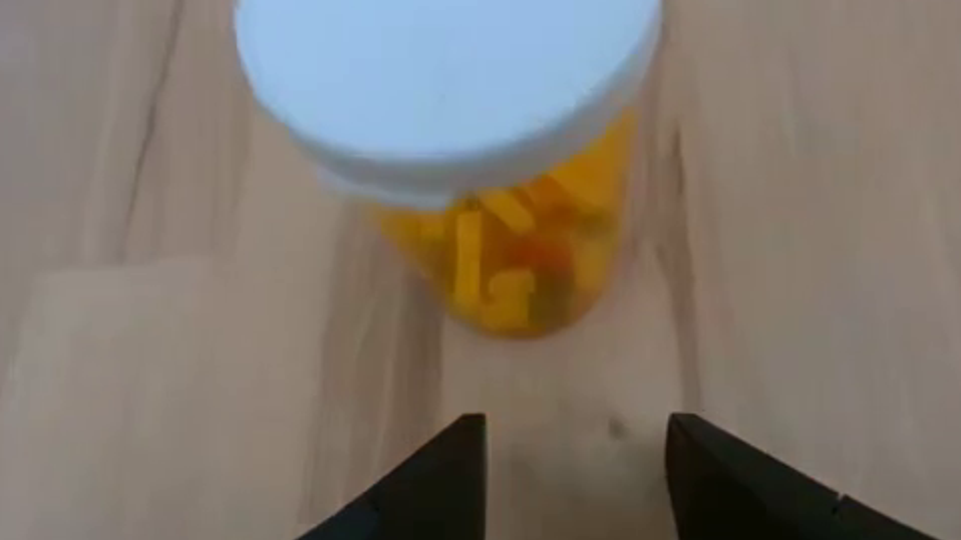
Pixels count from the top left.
Q1. in the cam frame, jaws up or down toward the white cap
A1. Up

Q2. left or right of the jaws: the white cap
A2. Left

